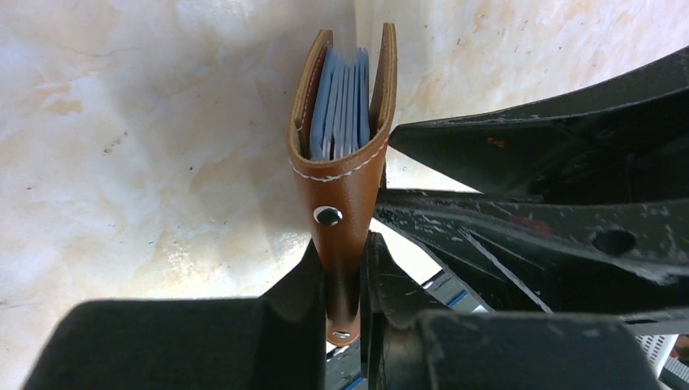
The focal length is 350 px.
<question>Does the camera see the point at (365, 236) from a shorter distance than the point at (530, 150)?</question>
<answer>Yep</answer>
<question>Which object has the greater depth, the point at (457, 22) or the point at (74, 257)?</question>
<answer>The point at (457, 22)</answer>
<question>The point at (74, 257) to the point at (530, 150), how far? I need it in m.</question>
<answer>0.167m</answer>
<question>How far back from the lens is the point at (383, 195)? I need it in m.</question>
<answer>0.134m</answer>
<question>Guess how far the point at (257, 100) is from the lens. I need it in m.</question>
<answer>0.129m</answer>
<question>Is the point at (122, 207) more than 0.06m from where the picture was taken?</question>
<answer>Yep</answer>
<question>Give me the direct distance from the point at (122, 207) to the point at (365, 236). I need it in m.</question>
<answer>0.084m</answer>
